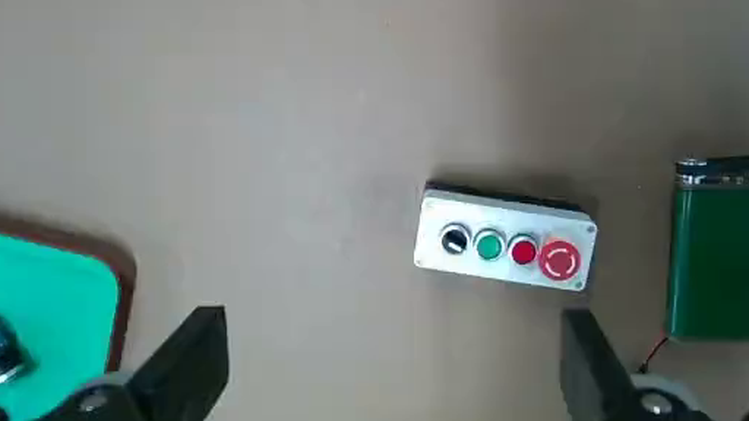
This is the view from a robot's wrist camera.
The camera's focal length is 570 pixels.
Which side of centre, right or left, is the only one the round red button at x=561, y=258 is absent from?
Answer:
Left.
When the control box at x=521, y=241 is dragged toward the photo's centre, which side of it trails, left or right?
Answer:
Right.
